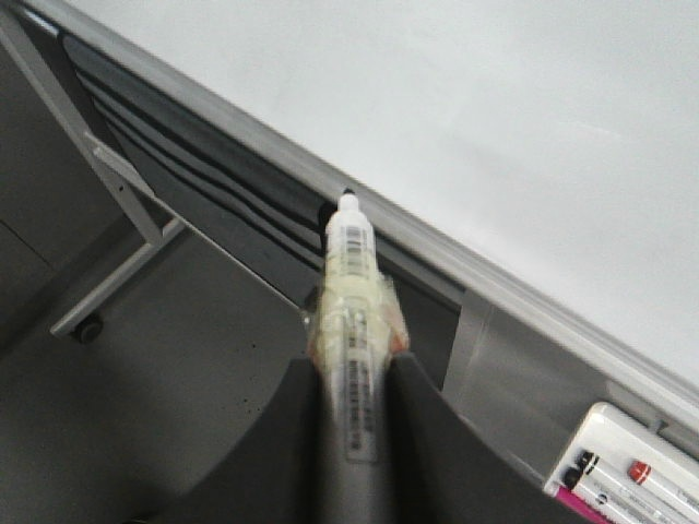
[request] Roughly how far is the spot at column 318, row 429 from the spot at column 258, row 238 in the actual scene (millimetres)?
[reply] 516 millimeters
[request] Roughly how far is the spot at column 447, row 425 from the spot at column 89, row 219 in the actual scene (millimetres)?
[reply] 1196 millimeters
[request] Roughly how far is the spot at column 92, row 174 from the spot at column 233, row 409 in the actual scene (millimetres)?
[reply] 547 millimeters
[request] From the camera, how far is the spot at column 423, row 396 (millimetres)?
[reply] 94 millimeters
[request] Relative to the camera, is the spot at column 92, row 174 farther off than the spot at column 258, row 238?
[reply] yes
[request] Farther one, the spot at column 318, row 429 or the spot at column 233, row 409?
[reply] the spot at column 233, row 409
